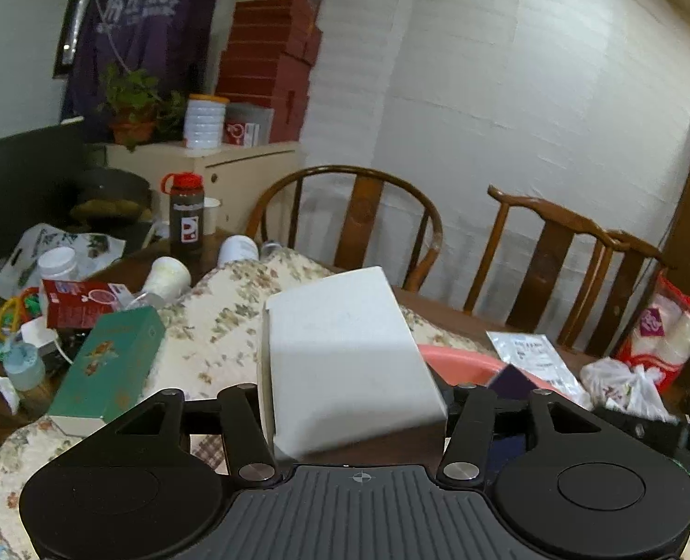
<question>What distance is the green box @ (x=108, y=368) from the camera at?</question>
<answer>26.3cm</answer>
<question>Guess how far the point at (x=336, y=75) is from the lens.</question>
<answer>127.5cm</answer>
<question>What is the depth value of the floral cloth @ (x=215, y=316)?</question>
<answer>41.6cm</answer>
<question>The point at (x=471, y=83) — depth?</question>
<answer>111.3cm</answer>
